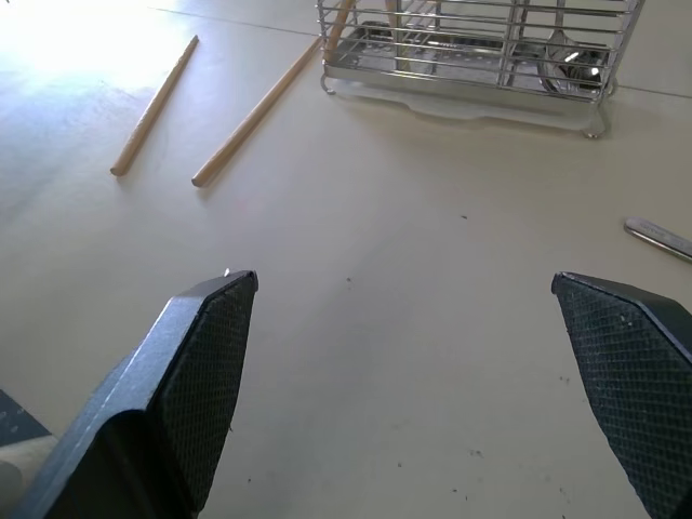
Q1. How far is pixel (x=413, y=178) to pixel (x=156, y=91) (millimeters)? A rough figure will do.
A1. 261mm

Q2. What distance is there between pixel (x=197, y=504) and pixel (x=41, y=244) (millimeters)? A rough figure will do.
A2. Close to 264mm.

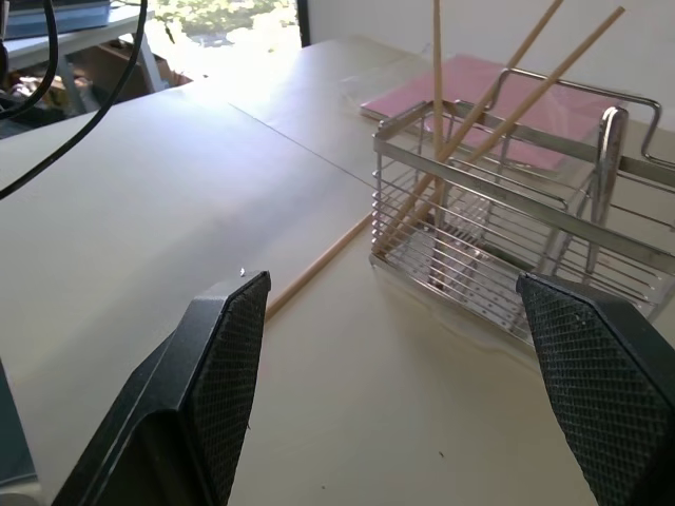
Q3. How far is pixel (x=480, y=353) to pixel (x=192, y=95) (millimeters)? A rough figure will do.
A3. 624mm

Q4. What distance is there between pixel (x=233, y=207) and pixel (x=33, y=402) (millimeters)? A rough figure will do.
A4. Close to 255mm.

